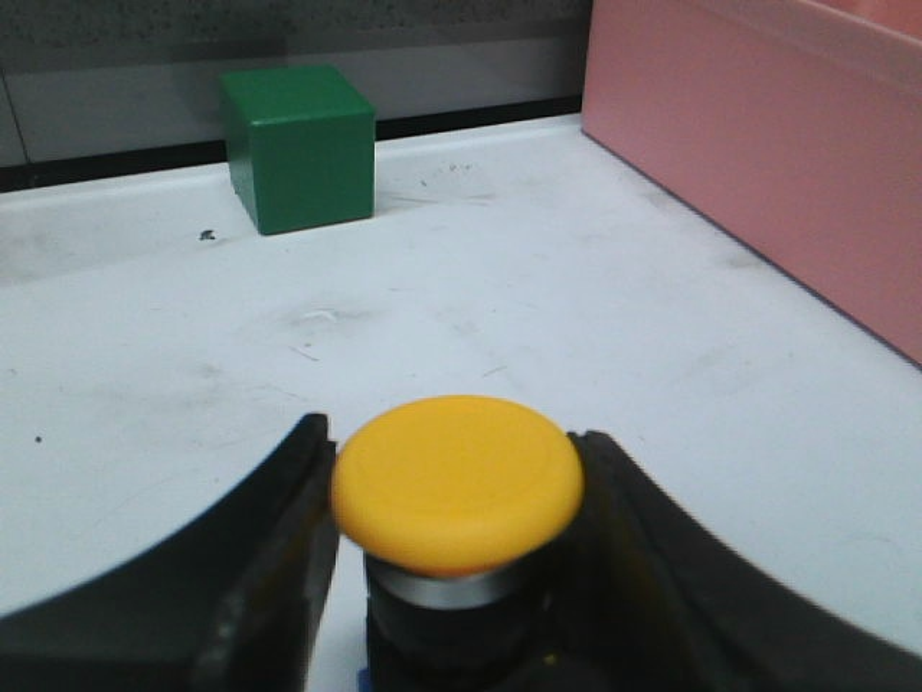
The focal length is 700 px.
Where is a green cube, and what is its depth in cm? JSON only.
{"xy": [298, 129], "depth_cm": 26.4}
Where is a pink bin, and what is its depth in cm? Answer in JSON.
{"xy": [772, 111], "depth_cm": 27.1}
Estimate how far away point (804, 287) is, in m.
0.29
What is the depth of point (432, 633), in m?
0.10
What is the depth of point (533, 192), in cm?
33.6
